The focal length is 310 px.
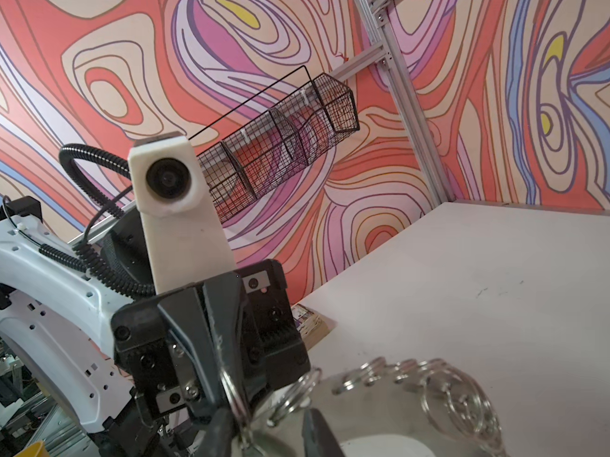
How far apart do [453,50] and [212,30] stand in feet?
1.559

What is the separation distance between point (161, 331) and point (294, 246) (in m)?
0.617

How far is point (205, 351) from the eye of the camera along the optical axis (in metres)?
0.124

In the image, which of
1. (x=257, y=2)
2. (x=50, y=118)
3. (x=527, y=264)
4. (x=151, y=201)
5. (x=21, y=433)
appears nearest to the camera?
(x=151, y=201)

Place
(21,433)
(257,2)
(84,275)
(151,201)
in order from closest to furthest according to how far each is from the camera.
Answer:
(151,201)
(84,275)
(257,2)
(21,433)

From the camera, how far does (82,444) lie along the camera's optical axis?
0.625 m

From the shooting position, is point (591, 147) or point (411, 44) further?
point (411, 44)

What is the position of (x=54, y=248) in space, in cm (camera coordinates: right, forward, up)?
(-25.5, 28.9, -1.9)

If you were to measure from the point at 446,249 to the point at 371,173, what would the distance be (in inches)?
10.15

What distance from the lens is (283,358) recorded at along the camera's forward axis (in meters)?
0.184

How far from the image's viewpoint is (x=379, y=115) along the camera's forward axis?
797 mm

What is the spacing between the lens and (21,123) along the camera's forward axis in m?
0.565

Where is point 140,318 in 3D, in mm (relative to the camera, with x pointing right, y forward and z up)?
(-89, 158, -46)

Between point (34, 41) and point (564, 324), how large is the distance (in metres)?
0.936

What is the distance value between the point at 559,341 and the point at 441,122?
51.3cm

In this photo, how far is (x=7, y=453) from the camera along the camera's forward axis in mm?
855

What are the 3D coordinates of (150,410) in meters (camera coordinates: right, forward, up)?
(-0.092, 0.171, -0.101)

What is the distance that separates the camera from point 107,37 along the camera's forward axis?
596 mm

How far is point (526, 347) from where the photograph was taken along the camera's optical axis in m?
0.391

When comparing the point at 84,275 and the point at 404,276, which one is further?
the point at 404,276

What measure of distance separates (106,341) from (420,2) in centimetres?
75.6

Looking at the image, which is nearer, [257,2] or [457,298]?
[457,298]

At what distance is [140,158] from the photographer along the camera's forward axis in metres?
0.150
